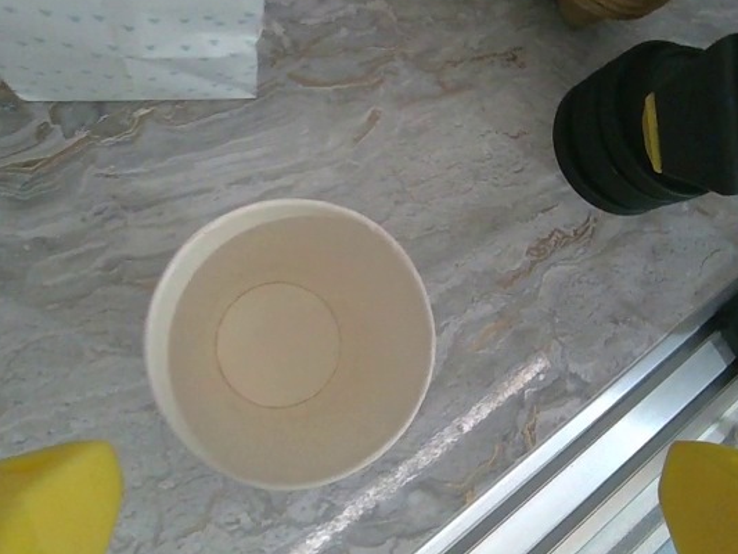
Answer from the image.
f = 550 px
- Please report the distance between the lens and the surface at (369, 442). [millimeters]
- 170 mm
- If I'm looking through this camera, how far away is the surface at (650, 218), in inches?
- 12.9 in
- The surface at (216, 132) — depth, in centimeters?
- 27.9 cm
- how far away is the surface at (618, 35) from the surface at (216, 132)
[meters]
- 0.260 m
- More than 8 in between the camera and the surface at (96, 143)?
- yes
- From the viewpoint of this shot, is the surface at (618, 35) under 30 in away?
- yes
